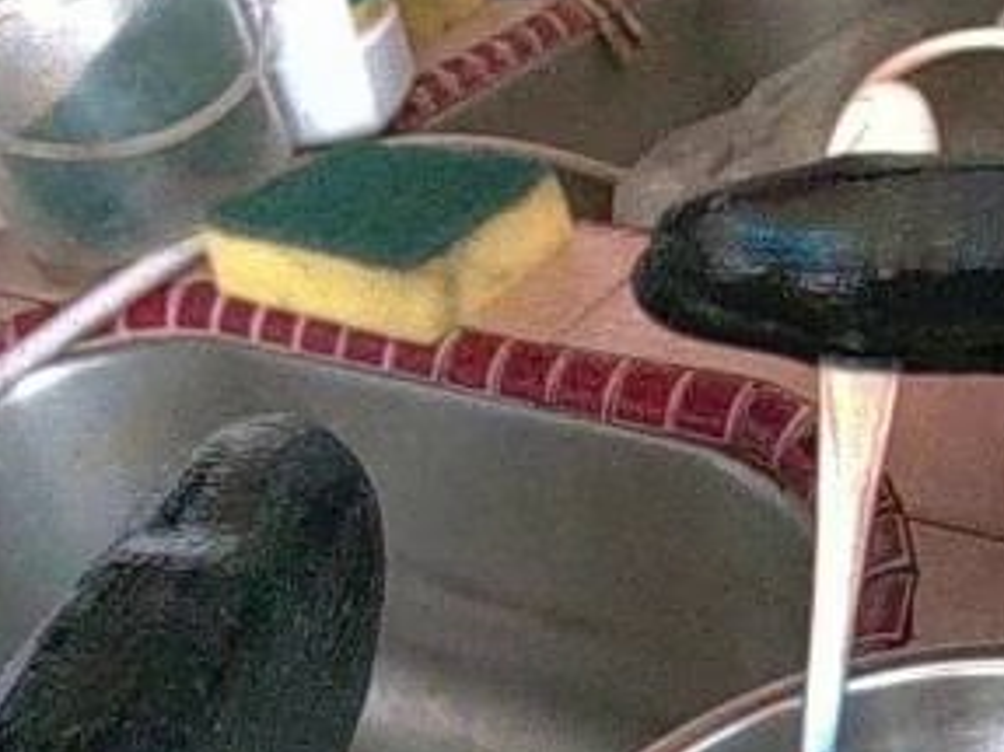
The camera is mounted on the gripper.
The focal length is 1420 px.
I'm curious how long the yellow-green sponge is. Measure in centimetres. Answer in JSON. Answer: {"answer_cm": 10}
